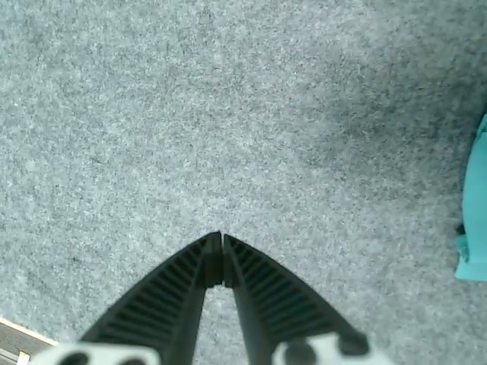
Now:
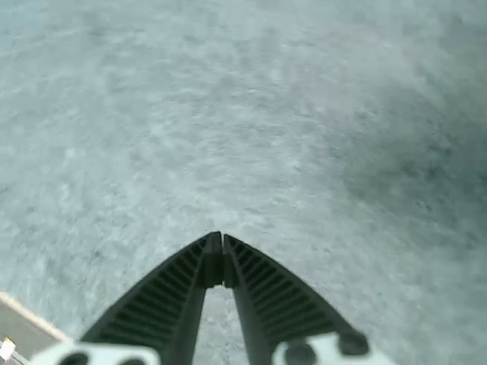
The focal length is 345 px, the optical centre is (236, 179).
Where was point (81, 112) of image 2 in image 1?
[37, 120]
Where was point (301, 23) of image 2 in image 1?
out of view
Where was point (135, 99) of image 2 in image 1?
[86, 101]
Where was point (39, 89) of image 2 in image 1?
out of view
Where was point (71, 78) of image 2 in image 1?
[21, 89]
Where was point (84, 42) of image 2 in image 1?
[27, 51]
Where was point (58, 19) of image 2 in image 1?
out of view
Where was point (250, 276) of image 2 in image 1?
on the gripper
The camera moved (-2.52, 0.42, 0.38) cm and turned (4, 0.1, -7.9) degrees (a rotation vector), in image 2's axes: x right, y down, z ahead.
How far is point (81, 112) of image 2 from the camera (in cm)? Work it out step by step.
Match in image 1: (37, 120)
Lens distortion: small
With the camera's turn undone = (37, 120) rotated by (-4, -0.1, 7.9) degrees = (47, 118)
Parallax in x = 47 - 81 = -34 px
Pixels from centre = 47 - 236 = -189 px
Depth = (focal length * move right - pixels from centre * move ahead) / parallax = (345 * (-2.52) - (-189) * 0.38) / (-34) = (-869.4 - (-71.82)) / (-34) = -797.58 / (-34) = 23.5 cm
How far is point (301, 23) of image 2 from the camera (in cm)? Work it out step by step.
Match in image 1: out of view, so can't triangulate
Depth by eye ≈ 19.8 cm
